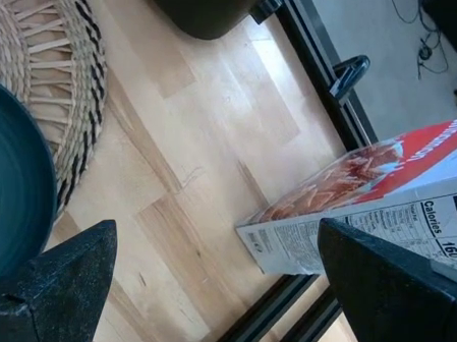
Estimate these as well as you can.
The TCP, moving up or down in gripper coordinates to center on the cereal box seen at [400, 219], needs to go 0.9 inches down.
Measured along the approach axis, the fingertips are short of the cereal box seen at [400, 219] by 2.2 inches.
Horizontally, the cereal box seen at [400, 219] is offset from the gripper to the right.
